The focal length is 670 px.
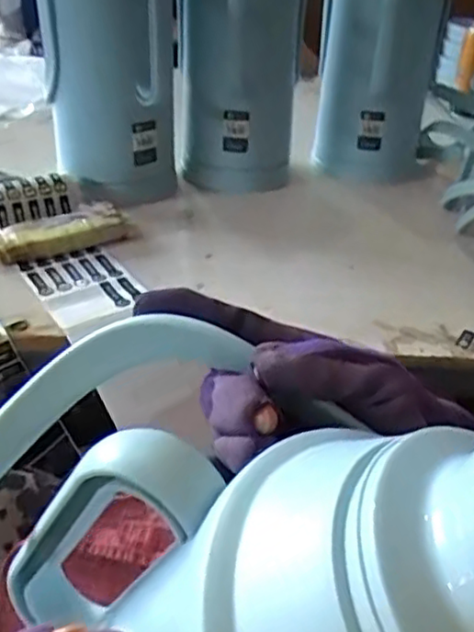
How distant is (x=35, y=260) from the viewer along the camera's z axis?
72.2 cm

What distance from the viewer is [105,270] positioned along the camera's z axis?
71.7 centimetres

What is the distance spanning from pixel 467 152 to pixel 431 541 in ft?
3.176

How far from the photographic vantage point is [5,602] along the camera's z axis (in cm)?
45.3

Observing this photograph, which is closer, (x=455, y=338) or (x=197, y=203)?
(x=455, y=338)

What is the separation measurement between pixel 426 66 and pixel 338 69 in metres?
0.126

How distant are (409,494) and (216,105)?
716mm

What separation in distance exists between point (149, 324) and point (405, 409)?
0.119 metres

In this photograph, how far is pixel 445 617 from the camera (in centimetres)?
16.6

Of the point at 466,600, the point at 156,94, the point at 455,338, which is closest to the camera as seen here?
the point at 466,600

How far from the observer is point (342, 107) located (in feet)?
2.968

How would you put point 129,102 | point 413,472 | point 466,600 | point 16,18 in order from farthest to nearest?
point 16,18 > point 129,102 > point 413,472 > point 466,600

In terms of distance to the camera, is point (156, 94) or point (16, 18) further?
point (16, 18)

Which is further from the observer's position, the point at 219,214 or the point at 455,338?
the point at 219,214

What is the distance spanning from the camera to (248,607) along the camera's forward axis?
194 mm

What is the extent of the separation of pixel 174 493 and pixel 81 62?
0.777 m

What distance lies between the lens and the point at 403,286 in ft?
2.353

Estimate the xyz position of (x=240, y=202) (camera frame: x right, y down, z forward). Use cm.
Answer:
(0.4, -15.1, 87.9)

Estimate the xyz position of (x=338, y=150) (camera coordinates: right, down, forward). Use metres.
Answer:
(0.144, -0.236, 0.929)

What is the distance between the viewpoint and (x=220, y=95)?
79.7 centimetres

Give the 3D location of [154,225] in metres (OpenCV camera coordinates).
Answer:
(-0.098, -0.108, 0.796)

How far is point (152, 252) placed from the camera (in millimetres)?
761

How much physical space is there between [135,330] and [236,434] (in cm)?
7.5
